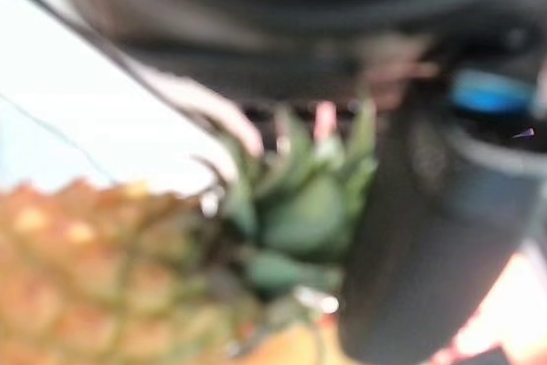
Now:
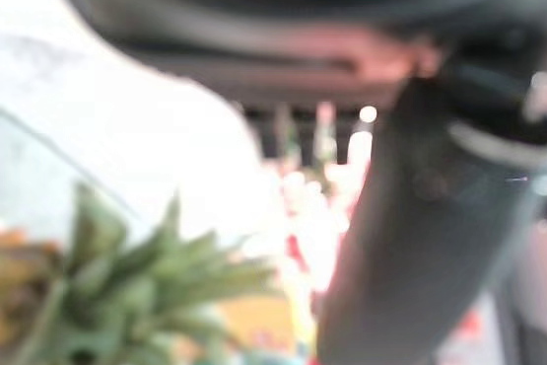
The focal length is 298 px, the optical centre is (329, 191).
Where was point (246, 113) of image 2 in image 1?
on the gripper
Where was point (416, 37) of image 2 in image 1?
on the gripper
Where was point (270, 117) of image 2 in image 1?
on the gripper
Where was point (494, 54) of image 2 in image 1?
on the gripper
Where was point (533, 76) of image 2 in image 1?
on the gripper
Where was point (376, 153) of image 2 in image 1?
on the gripper
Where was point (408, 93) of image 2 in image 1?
on the gripper
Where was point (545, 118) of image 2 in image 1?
on the gripper
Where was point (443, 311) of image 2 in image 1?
on the gripper
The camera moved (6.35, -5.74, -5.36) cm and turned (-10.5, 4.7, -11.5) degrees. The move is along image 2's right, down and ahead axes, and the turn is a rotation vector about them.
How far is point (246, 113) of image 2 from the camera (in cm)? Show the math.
Same point in image 1: it moves with the camera, so can't triangulate
Depth ≈ 12.4 cm
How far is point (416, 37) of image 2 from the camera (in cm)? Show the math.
Same point in image 1: it moves with the camera, so can't triangulate
Depth ≈ 5.1 cm
